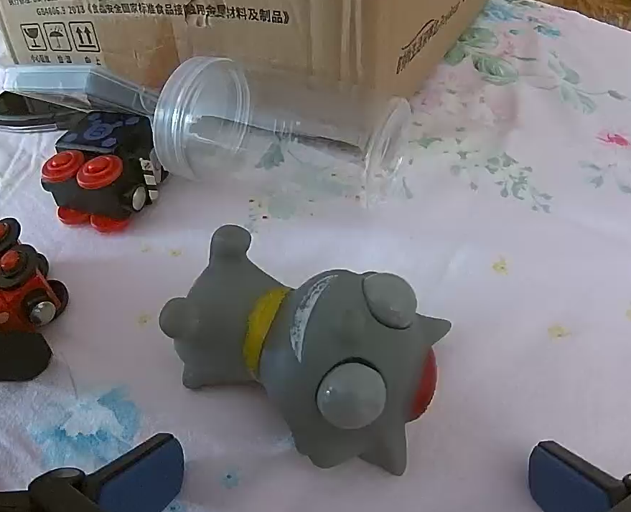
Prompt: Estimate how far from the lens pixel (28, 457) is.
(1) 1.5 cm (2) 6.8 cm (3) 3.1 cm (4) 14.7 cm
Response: 4

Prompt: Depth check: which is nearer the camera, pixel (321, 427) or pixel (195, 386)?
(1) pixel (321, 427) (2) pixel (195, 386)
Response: 1

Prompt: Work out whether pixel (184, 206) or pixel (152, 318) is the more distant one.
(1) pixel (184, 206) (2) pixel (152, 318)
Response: 1

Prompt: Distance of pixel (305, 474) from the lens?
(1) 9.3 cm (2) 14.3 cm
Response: 2

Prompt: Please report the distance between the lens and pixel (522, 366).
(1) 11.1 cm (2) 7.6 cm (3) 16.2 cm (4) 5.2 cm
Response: 3

